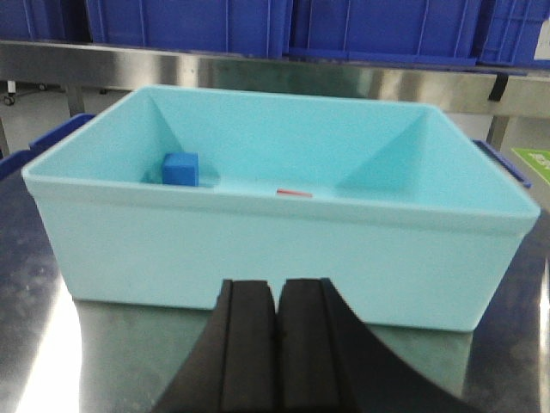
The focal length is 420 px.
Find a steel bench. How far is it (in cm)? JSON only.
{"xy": [51, 328], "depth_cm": 28.7}
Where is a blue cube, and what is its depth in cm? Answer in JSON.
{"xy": [182, 169], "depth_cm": 44.1}
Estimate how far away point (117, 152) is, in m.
0.40
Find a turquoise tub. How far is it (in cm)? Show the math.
Position in the image: (257, 249)
Edge pixels: (25, 182), (533, 226)
Span in the image = √((533 − 25)² + (226 − 182)²) = 510 px
Actual span ≈ 31.0 cm
Depth = focal length × actual span ÷ span in the image = 420 × 31.0 ÷ 510 = 25.5 cm
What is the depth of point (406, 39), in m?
0.81
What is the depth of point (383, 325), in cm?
30.8
